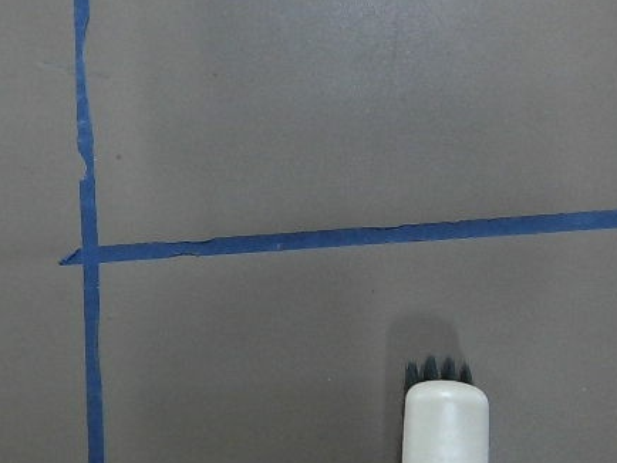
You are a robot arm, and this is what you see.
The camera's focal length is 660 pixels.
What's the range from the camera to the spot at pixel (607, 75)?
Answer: 36.5 centimeters
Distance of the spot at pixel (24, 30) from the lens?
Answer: 40.0 centimeters
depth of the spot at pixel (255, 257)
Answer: 37.7 centimeters
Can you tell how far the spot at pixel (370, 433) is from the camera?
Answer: 36.5 centimeters
